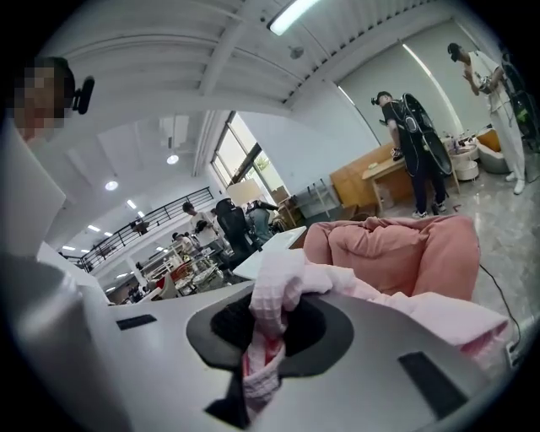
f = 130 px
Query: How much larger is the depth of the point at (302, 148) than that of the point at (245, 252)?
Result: About 3.7ft.
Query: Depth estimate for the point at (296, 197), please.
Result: About 10.2ft.
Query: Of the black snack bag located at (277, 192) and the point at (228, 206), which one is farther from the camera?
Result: Not visible.
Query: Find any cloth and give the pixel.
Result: (278, 290)
